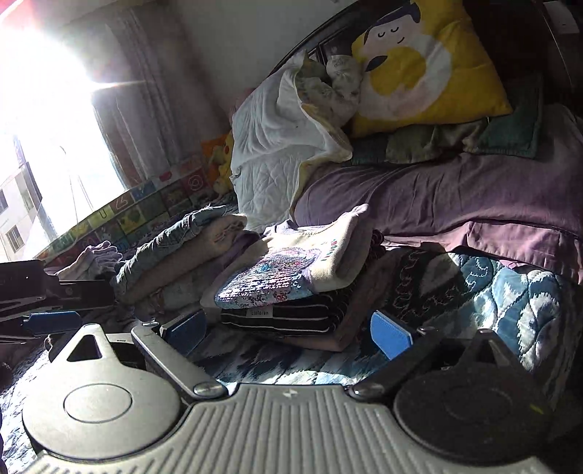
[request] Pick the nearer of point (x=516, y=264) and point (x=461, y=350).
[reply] point (x=461, y=350)
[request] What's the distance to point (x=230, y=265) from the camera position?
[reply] approx. 368 millimetres
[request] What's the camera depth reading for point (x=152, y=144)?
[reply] approx. 1547 millimetres
